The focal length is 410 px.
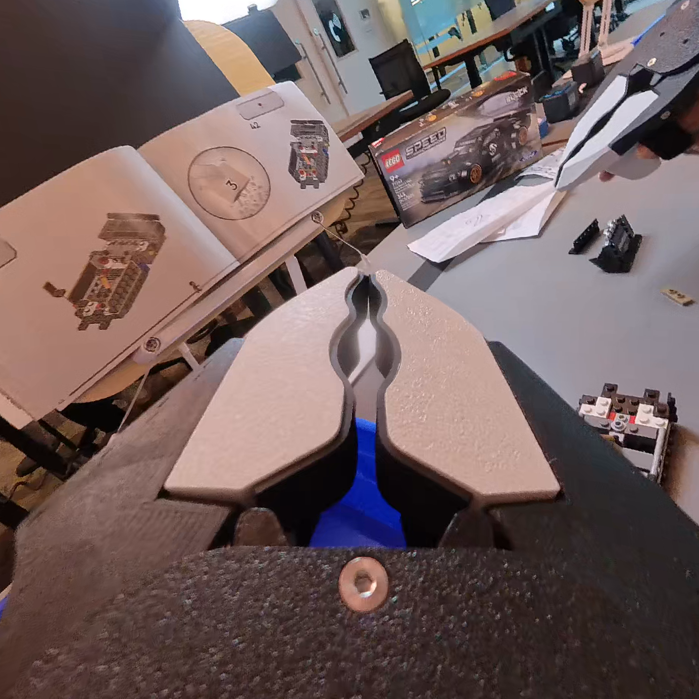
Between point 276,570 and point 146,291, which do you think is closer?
point 276,570

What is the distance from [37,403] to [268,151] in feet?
0.901

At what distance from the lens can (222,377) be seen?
0.087 m

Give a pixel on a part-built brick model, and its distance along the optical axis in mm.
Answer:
(629,423), 252 mm

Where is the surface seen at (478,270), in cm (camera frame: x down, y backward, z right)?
(-9.9, -48.5, 16.0)

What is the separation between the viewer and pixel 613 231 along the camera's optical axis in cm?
36.5

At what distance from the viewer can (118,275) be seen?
0.311 m

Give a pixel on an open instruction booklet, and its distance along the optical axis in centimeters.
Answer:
(106, 255), 30.7 centimeters

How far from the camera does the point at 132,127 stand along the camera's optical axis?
336mm

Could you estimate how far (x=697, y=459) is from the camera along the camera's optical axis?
230mm

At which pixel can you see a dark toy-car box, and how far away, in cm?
(458, 151), 61.9 cm

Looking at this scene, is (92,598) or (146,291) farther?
(146,291)

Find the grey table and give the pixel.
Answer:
(673, 345)

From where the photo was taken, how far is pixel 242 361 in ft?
0.296

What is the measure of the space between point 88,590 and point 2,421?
6.483 feet

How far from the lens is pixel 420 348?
93 mm

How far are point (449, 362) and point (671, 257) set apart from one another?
38.6cm

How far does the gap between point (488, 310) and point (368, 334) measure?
14.2 centimetres

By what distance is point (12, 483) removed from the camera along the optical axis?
7.992 ft

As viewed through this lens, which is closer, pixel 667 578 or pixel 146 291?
pixel 667 578

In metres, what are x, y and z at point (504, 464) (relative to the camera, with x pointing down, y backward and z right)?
(0.019, -0.069, 0.026)
